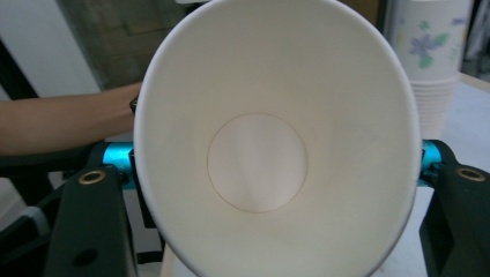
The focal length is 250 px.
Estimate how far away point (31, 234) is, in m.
0.060
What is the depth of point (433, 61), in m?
0.266
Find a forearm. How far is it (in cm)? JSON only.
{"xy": [64, 124], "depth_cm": 36.6}
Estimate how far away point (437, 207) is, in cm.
6.6
